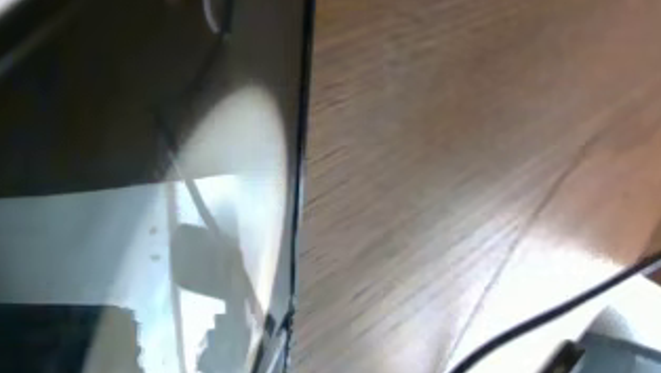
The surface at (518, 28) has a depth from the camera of 16.0 centimeters.
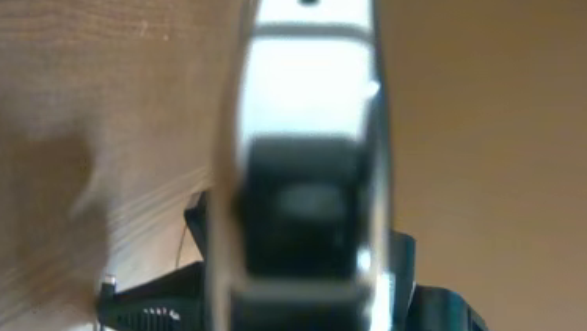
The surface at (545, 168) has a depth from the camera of 95.6 centimeters.
